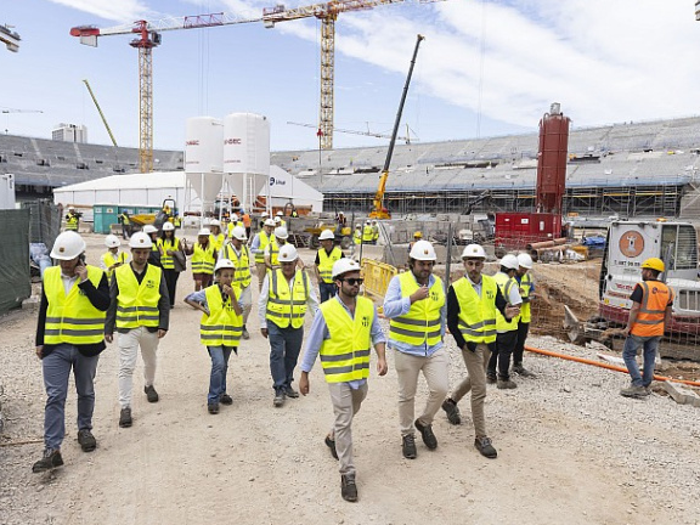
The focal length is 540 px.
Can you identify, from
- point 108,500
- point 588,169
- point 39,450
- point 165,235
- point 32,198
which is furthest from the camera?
point 32,198

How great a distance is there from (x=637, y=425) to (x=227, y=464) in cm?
422

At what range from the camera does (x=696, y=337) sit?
8.63 meters

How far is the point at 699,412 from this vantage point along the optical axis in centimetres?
612

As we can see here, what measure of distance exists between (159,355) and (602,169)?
44.5 metres

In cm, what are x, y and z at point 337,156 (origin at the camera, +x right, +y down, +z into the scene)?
(-161, -1362, 6974)

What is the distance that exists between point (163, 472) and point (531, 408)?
3955 mm

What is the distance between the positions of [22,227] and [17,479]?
825 cm

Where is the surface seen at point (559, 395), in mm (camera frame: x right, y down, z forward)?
(2583, 1638, 6646)

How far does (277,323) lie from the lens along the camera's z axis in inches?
233

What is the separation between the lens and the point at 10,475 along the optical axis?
4.41m

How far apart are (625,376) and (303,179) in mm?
60499

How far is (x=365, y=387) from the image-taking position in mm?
4295

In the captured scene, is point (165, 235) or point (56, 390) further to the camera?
point (165, 235)

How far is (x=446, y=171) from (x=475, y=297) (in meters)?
51.6

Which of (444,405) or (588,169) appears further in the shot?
(588,169)

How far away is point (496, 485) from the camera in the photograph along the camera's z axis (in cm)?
434

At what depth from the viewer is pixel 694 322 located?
8619 millimetres

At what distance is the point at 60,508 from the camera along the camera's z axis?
3.99 metres

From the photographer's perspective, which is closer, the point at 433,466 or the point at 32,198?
the point at 433,466

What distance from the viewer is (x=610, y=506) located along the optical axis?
13.4 ft

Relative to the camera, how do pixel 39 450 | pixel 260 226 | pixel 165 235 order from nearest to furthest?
pixel 39 450 < pixel 165 235 < pixel 260 226

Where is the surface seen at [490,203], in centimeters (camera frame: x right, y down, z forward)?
(1261, -529, 4860)
